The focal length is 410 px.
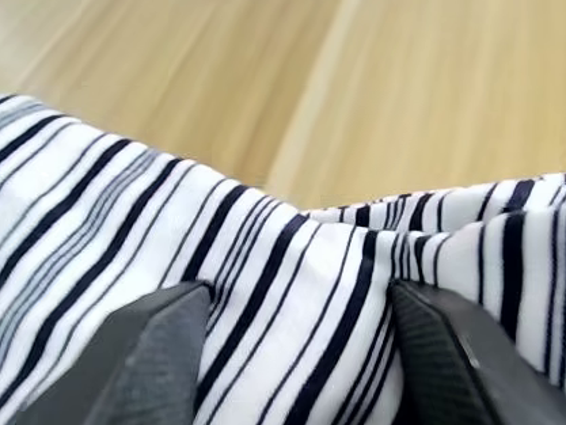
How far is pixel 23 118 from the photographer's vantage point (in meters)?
0.135

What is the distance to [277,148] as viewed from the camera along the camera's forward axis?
155 millimetres

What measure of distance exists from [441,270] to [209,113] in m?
0.113

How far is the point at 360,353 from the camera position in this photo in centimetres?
9.1

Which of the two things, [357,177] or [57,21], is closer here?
[357,177]

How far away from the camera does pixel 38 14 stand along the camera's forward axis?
23.3cm

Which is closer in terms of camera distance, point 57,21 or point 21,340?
point 21,340

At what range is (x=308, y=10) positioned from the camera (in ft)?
0.668

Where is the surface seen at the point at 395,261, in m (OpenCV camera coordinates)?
(0.028, 0.012, 0.104)

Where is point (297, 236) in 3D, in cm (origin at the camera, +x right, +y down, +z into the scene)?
(0.4, 0.7, 10.9)

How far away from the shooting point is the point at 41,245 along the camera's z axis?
0.373ft

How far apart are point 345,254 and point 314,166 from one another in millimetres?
50

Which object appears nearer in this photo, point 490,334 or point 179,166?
point 490,334

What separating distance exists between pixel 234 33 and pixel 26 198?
12.5cm

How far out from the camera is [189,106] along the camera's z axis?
175 millimetres

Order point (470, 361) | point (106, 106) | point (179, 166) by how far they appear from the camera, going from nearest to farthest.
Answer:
point (470, 361)
point (179, 166)
point (106, 106)

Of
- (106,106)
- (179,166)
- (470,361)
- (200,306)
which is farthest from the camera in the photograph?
(106,106)

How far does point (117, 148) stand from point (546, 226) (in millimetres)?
118

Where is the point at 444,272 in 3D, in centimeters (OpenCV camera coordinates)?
(3.7, 1.4, 9.6)

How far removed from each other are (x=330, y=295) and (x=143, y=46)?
165mm

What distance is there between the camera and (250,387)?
0.296ft

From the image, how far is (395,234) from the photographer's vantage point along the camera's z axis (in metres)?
0.108
